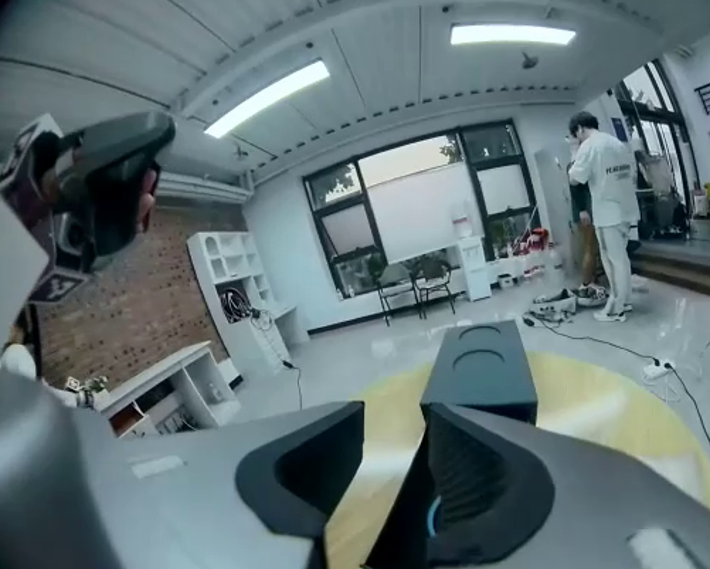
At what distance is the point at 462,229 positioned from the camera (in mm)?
2393

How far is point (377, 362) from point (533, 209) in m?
3.152

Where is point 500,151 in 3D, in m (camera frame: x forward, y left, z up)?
(2.444, -2.088, 2.074)

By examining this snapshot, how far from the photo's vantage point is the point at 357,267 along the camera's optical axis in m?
3.465

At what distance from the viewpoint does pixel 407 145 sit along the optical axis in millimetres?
2855

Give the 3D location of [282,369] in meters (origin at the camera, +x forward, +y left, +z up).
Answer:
(2.506, 0.914, -1.027)

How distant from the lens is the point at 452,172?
276.9cm

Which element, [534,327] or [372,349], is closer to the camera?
[534,327]

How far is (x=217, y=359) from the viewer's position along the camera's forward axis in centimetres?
237.7

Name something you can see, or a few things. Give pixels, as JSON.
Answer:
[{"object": "person", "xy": [607, 210]}, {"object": "tray wall", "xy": [397, 522]}, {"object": "blue scissors handle", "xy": [435, 517]}]

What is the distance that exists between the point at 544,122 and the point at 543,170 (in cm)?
92.4

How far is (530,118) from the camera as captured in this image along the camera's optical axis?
199.4cm

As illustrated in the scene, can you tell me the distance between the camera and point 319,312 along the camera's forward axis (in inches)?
137.08

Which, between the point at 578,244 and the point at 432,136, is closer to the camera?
the point at 578,244

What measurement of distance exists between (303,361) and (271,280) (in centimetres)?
161.6

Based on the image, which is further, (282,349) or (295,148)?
(295,148)

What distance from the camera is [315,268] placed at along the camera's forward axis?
340.3 cm

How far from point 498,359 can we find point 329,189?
11.522 ft
